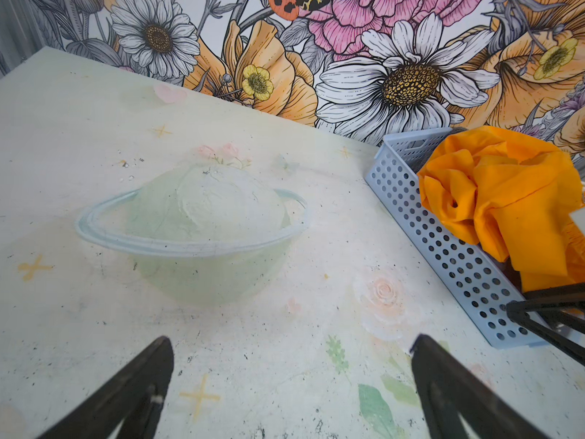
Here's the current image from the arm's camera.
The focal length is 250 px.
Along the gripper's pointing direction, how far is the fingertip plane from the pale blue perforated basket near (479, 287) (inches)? 7.6 in.
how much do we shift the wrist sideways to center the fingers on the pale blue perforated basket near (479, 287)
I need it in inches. 10.1 in to the right.
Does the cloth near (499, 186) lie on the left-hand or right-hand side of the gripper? Right.
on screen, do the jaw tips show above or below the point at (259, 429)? Above.
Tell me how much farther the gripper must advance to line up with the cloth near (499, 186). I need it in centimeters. 20.7 cm.
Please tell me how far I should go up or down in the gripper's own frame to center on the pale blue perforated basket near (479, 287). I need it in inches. 5.9 in down.
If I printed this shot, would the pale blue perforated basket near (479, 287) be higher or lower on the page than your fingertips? Higher.
